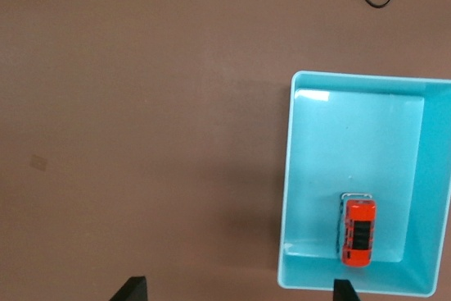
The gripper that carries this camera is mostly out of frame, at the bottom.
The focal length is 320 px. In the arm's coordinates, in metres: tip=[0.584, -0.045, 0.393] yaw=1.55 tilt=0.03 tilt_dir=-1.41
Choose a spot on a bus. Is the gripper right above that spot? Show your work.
Bus: at (358, 232)
Going straight down, the gripper lands at: (262, 178)
Gap right in the image ≈ 0.157 m
Gap up in the image ≈ -0.082 m
Image right, in the arm's axes = (cos(yaw), sin(yaw)) = (cos(1.55), sin(1.55)) = (0.021, 1.000)
Image up, in the arm's axes = (-sin(yaw), cos(yaw)) = (-1.000, 0.021)
Move = gap right * image right + gap up * image up = 0.157 * (0.021, 1.000) + (-0.082) * (-1.000, 0.021) = (0.085, 0.155) m
Target = tip + move = (0.584, -0.045) + (0.085, 0.155) = (0.669, 0.110) m
Distance to move = sqrt(0.085^2 + 0.155^2) = 0.177 m
Lined up (within 0.02 m)? 0.177 >= 0.02, so no
